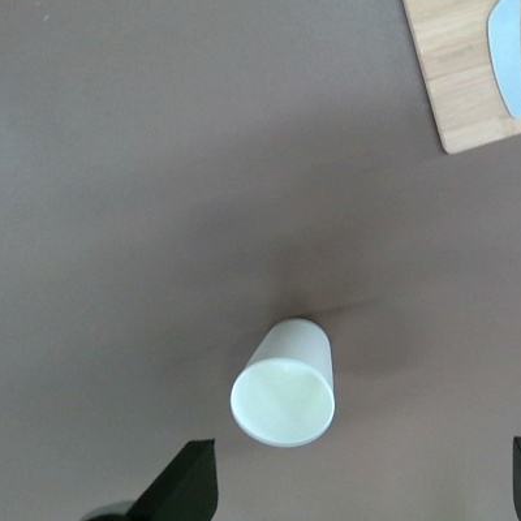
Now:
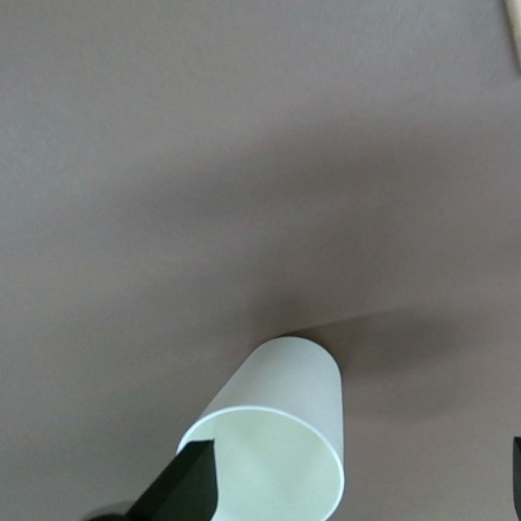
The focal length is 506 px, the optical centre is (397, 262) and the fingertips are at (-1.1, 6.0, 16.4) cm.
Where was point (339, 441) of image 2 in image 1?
[330, 383]
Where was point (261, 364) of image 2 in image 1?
[278, 336]
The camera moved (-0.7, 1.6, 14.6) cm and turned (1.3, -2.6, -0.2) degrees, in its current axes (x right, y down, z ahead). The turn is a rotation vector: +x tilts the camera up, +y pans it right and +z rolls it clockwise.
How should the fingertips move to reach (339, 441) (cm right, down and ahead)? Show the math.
In image 1: (330, 383)
Lens distortion: small
With the camera's turn undone = (330, 383) rotated by (-1.3, 2.6, 0.2) degrees = (352, 394)
Parallax in y = 394 − 441 = -47 px
Pixels from centre = 394 − 262 = 132 px
Depth = (focal length × move down − pixels from centre × move ahead) ÷ parallax = (506 × 1.6 − 132 × 14.6) ÷ (-47) = (809.6 − 1927.2) ÷ (-47) = -1117.6 ÷ (-47) = 23.8 cm
Right of the camera = (x − centre x) × depth ÷ focal length = (339 − 397) × 23.8 ÷ 506 = -2.7 cm
Down from the camera = (y − centre y) × depth ÷ focal length = (441 − 262) × 23.8 ÷ 506 = 8.4 cm
From the fingertips = (right, down, depth) − fingertips = (-2.7, 8.4, 23.8) − (-1.1, 6.0, 16.4) = (-1.6, 2.4, 7.4) cm
Would closing now pinch that exact spot? no
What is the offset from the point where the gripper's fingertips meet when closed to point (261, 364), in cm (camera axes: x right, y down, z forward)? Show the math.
In image 1: (278, 336)
Lens distortion: small
With the camera's turn undone = (278, 336) rotated by (-1.3, 2.6, 0.2) degrees = (301, 347)
Parallax in x = 301 − 261 = 40 px
Pixels from centre = 301 − 397 = -96 px
Depth = (focal length × move right − pixels from centre × move ahead) ÷ parallax = (506 × (-0.7) − (-96) × 14.6) ÷ 40 = (-354.2 − (-1401.6)) ÷ 40 = 1047.4 ÷ 40 = 26.2 cm
Right of the camera = (x − centre x) × depth ÷ focal length = (261 − 397) × 26.2 ÷ 506 = -7.0 cm
Down from the camera = (y − centre y) × depth ÷ focal length = (364 − 262) × 26.2 ÷ 506 = 5.3 cm
From the fingertips = (right, down, depth) − fingertips = (-7.0, 5.3, 26.2) − (-1.1, 6.0, 16.4) = (-5.9, -0.7, 9.8) cm
Would closing now pinch that exact spot? no
